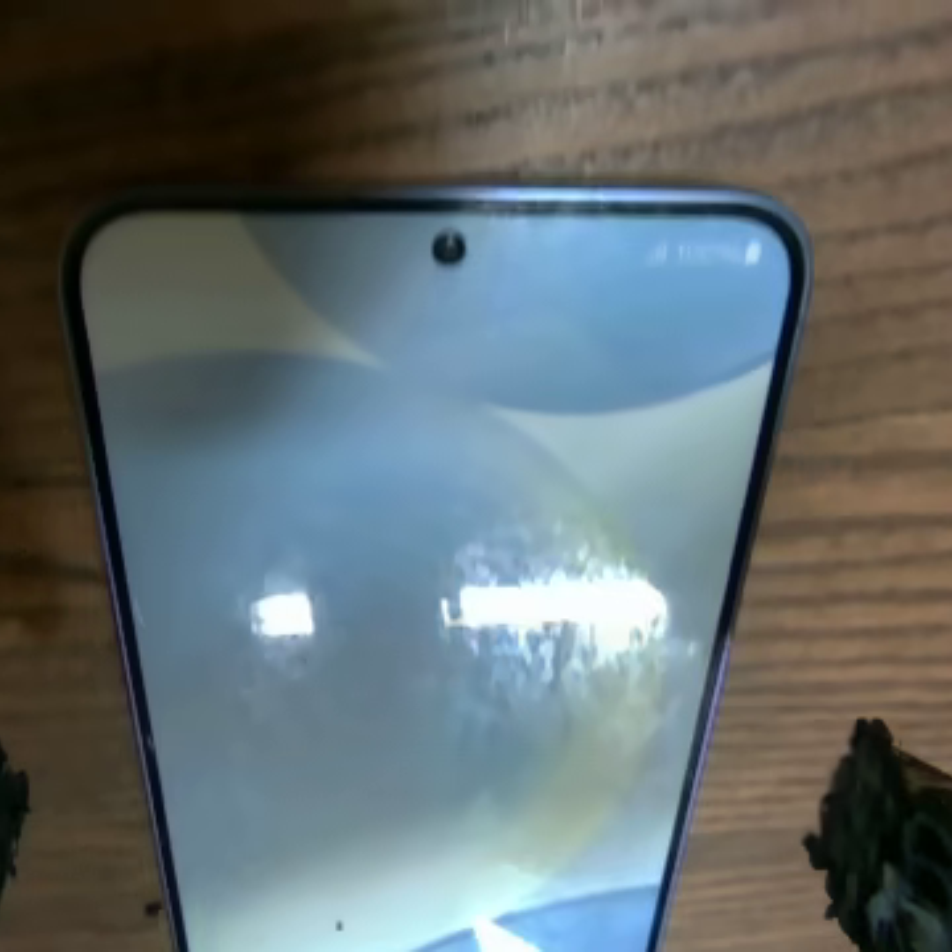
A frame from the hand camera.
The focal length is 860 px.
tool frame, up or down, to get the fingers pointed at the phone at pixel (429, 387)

Up.

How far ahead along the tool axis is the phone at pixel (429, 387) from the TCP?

About 1.5 cm.

